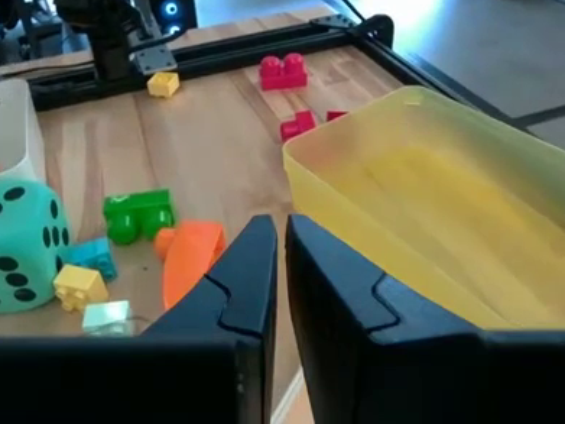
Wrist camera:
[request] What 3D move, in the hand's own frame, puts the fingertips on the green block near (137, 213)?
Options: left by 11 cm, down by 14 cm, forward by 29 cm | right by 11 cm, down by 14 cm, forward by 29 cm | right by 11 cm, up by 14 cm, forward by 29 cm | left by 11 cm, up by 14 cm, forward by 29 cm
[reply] left by 11 cm, down by 14 cm, forward by 29 cm
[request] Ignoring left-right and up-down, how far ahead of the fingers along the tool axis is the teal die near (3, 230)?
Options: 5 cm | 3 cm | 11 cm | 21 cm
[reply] 21 cm
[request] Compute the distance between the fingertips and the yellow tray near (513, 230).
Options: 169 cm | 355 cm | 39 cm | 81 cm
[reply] 39 cm
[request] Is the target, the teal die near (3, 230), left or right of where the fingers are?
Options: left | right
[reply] left
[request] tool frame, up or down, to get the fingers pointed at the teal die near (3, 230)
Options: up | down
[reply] down
